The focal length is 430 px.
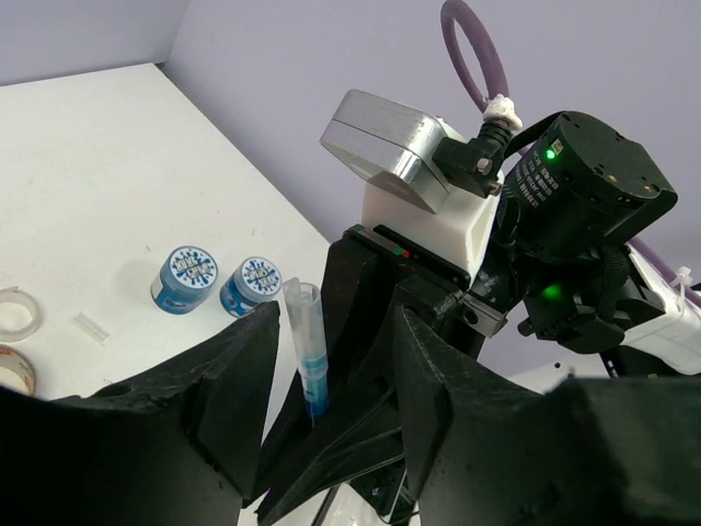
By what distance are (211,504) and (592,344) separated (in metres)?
0.25

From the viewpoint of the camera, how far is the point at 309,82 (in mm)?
733

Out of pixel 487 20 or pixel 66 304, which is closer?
pixel 66 304

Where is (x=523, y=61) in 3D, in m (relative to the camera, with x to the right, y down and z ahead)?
(0.241, -0.287, 0.597)

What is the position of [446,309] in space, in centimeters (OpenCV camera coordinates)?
(3.6, 1.6, 16.2)

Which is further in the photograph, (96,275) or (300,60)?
(300,60)

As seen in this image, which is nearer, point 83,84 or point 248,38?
point 83,84

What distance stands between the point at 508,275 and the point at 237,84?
28.25 inches

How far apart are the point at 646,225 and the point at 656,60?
469 mm

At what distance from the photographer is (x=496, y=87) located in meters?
0.15

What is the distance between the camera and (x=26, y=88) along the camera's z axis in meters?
0.60

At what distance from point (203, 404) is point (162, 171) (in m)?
0.67

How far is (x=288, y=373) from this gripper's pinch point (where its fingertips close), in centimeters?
49.6

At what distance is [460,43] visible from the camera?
2.017 ft

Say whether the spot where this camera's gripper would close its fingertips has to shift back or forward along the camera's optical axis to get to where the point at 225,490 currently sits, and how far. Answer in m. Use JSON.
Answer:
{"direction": "back", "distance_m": 0.060}

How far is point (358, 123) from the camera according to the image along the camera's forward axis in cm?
15.0

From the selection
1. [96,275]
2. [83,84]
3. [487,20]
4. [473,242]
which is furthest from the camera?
[83,84]

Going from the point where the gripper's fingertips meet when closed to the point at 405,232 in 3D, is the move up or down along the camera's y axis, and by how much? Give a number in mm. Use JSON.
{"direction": "up", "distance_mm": 32}

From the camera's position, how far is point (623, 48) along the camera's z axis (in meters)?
0.55

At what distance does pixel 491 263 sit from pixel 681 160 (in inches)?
21.17

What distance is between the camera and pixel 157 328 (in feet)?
1.76

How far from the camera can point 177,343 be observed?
54.3 cm

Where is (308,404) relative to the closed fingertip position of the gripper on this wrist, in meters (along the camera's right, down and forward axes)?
(-0.012, 0.041, 0.030)

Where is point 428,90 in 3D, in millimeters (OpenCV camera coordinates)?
(121, -274, 664)

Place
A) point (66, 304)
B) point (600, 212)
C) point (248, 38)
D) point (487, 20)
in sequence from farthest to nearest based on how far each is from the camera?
point (248, 38), point (487, 20), point (66, 304), point (600, 212)

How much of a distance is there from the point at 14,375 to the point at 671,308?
0.58 metres

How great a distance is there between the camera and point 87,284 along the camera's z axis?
20.18 inches
